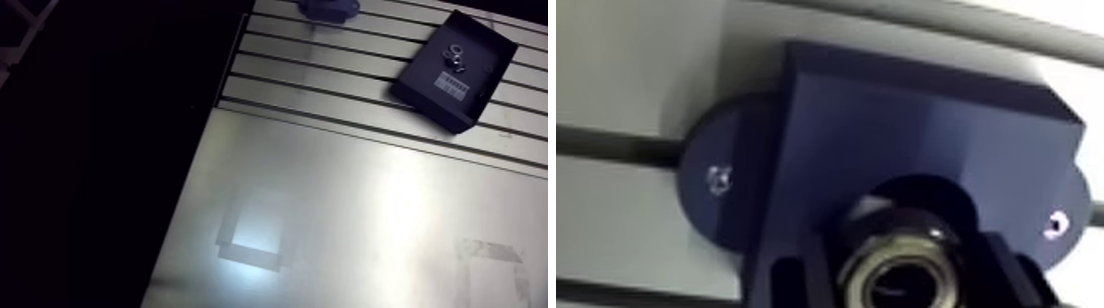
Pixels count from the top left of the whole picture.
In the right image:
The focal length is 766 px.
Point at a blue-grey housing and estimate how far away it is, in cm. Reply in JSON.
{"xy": [924, 134], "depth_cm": 17.7}
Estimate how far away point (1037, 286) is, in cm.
15.3
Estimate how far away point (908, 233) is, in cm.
17.0
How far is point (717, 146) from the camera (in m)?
0.192
